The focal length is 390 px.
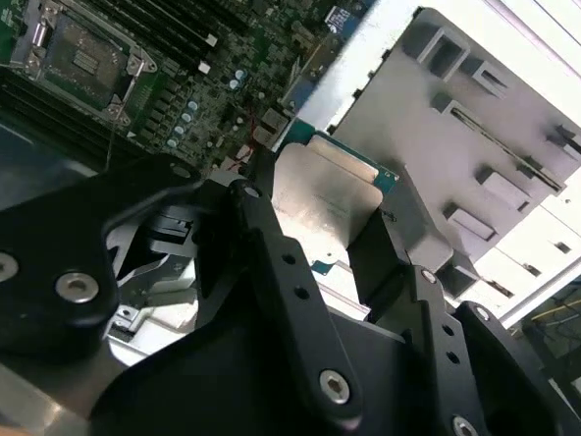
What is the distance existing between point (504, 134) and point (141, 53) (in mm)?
329

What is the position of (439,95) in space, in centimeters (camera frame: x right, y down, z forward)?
(13.1, -10.8, 34.0)

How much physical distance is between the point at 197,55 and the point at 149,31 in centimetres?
4.2

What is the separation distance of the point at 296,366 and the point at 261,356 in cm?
1.0

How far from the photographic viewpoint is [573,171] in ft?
1.21

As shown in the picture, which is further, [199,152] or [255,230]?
[199,152]

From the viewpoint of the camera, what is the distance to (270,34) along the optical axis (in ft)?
1.02

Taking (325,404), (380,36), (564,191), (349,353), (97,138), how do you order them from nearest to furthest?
1. (325,404)
2. (349,353)
3. (380,36)
4. (97,138)
5. (564,191)

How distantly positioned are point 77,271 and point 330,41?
191 millimetres

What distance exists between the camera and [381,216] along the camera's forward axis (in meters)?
0.14

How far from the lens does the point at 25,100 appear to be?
0.34m

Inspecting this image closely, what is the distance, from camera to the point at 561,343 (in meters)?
1.56

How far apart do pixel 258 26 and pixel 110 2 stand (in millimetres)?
117

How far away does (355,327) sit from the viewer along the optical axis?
0.285ft

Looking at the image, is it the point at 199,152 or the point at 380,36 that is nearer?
the point at 380,36

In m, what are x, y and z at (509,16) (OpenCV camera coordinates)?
(0.179, -0.165, 0.311)

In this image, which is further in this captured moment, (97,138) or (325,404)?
(97,138)

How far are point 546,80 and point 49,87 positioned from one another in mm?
434

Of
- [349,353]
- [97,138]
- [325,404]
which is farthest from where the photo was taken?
[97,138]

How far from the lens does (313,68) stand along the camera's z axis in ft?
0.71

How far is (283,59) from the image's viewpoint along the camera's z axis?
12.64 inches

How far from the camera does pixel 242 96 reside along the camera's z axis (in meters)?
0.34

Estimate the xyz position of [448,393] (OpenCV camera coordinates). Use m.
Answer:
(0.030, 0.033, 0.073)
